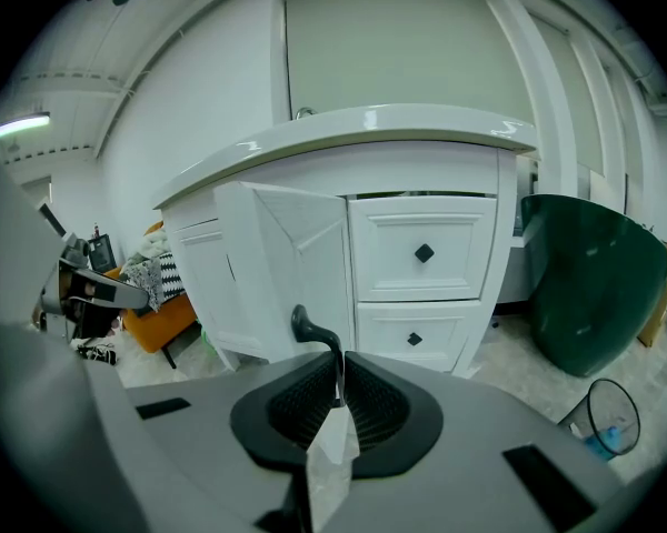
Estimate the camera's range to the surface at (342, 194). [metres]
0.300
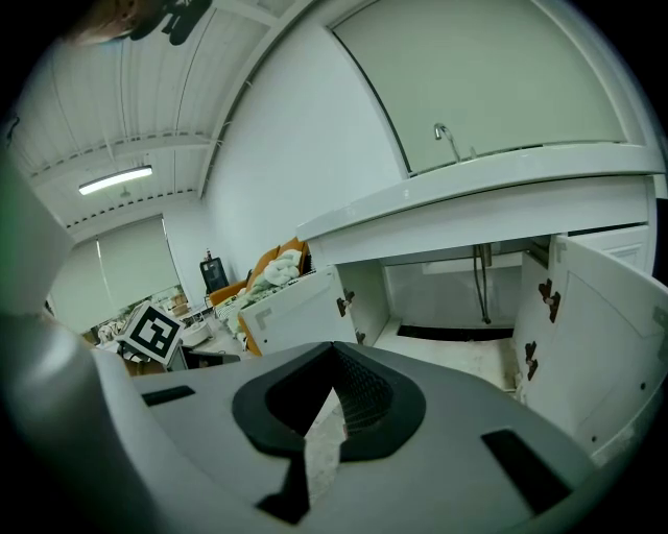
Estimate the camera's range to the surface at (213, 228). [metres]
3.081
